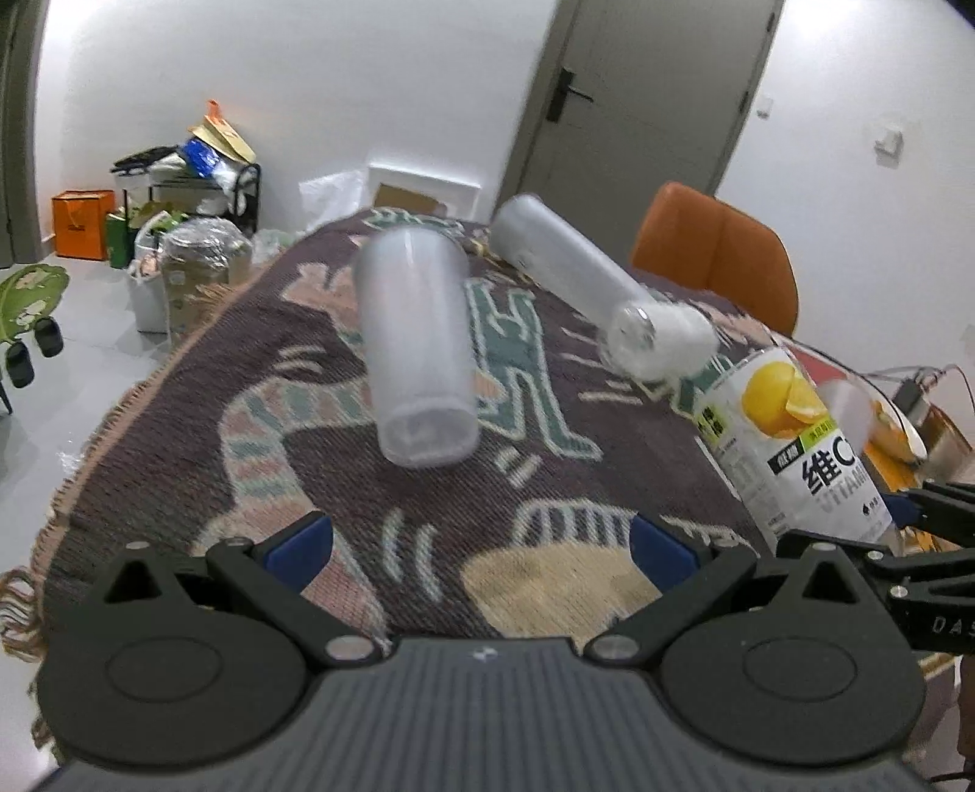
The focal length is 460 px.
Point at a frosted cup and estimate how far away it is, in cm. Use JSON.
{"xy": [411, 273], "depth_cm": 26.9}
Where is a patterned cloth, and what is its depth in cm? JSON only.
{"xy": [255, 430], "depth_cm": 23.3}
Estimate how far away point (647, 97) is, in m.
1.393
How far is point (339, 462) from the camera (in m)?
0.235
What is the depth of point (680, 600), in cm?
7.1
